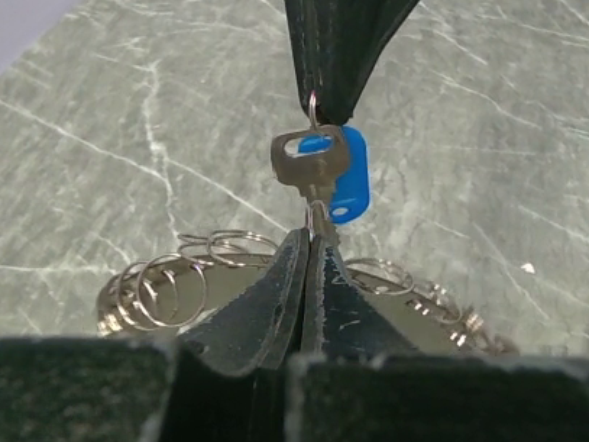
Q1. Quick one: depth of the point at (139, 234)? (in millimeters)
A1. 503 millimeters

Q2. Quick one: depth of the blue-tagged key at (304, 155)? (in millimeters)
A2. 166 millimeters

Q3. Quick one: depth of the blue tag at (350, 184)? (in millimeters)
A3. 173 millimeters

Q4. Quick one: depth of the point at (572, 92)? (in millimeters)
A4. 508 millimeters

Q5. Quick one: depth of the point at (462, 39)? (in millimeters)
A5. 586 millimeters

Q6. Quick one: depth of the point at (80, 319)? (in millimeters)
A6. 459 millimeters

